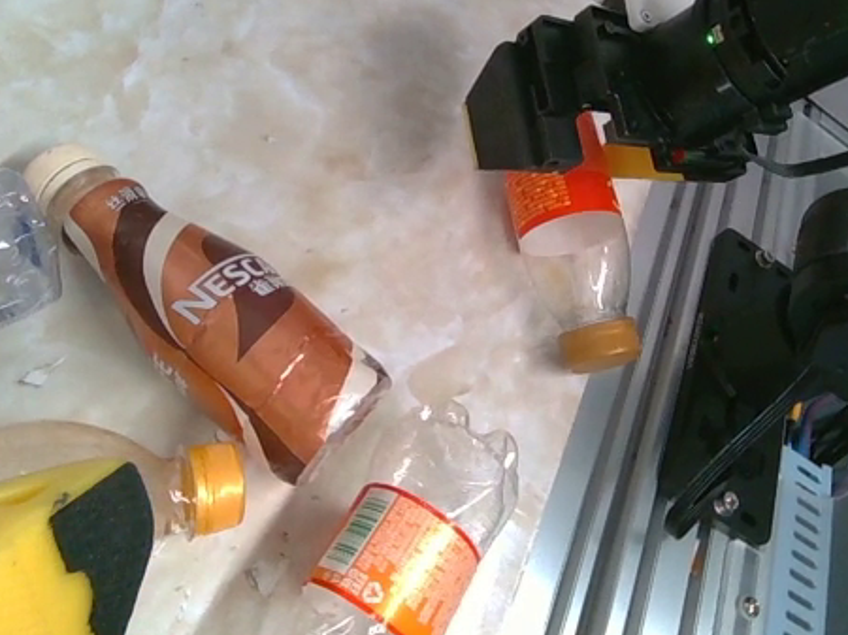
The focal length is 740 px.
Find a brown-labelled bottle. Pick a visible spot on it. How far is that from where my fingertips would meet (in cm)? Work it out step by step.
Where the fingertips would meet: pixel (515, 502), depth ≈ 9.4 cm
Brown-labelled bottle: pixel (244, 343), depth ≈ 26.2 cm
Ahead = object depth − fingertip depth = 26.2 − 9.4 = 16.8 cm
Right of the fingertips ≈ -9.5 cm
Down from the fingertips ≈ 0.5 cm
Straight-line distance = √(ahead² + right² + down²) = √(16.8² + (-9.5)² + 0.5²) = 19.3 cm
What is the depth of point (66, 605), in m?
0.079
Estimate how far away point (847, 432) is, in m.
0.471
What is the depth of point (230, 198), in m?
0.352
